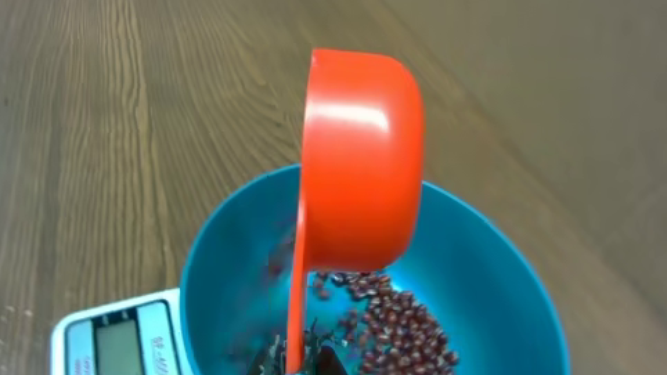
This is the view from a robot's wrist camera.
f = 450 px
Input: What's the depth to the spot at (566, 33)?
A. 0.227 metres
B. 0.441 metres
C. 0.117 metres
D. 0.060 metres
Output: B.
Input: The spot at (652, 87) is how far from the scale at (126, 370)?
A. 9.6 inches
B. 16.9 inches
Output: B.
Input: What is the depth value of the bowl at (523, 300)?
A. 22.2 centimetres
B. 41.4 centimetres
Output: A.
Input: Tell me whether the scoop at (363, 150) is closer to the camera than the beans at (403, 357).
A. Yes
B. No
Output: A.
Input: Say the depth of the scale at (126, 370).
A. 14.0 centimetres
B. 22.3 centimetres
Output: B.
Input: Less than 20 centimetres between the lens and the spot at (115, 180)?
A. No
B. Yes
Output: A.
